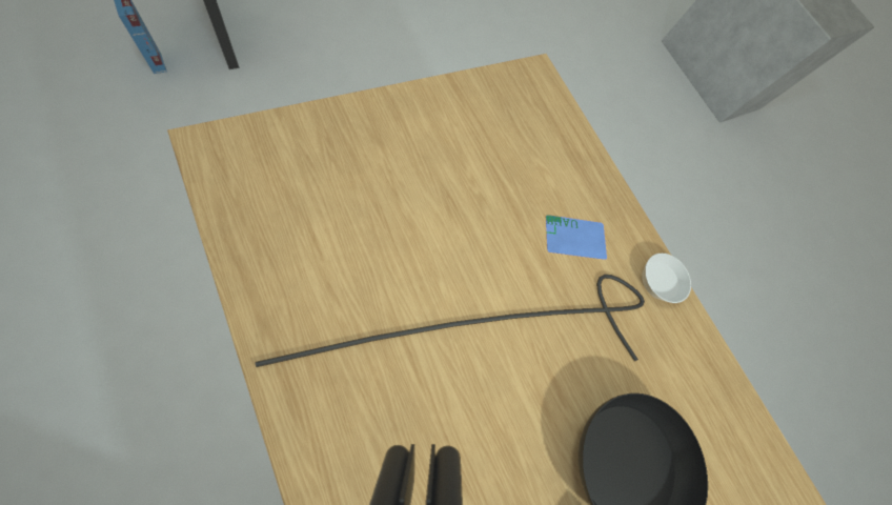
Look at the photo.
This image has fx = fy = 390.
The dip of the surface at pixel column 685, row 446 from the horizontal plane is 66 degrees.
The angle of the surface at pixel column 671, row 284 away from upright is 90 degrees.
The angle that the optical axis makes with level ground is 66 degrees.
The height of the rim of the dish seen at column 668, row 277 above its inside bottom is 13 millimetres.
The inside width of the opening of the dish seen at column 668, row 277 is 65 millimetres.
